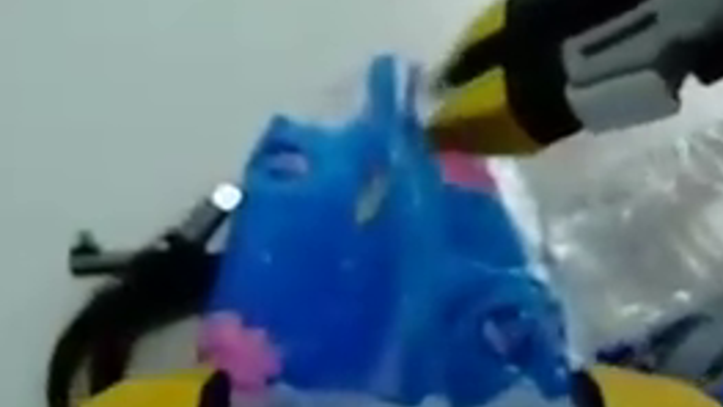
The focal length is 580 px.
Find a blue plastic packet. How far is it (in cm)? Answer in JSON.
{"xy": [383, 306], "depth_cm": 14.2}
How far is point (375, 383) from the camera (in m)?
0.12
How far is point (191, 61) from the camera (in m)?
0.30
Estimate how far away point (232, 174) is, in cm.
23.3
